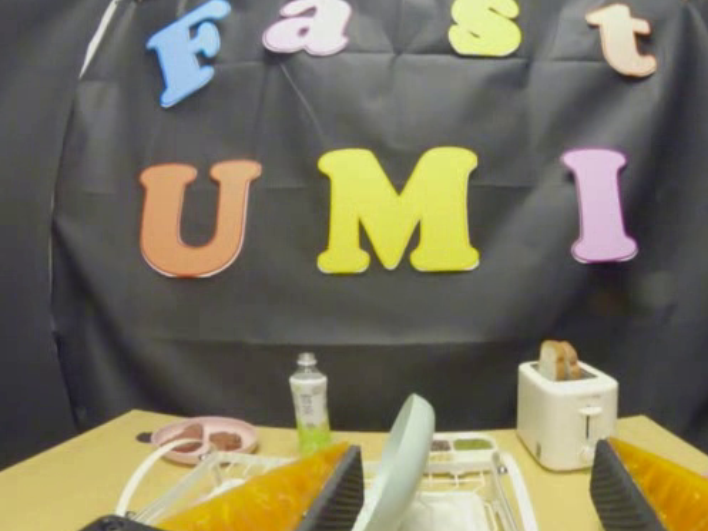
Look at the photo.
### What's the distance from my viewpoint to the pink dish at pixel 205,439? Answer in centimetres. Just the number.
73.1

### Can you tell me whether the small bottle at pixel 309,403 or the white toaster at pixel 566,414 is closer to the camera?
white toaster

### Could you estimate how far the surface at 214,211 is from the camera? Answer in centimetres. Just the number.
104.5

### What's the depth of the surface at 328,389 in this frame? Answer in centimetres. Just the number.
97.8

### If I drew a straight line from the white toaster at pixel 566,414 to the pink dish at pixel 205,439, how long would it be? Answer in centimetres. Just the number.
60.5

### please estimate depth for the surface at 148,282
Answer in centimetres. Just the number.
104.4

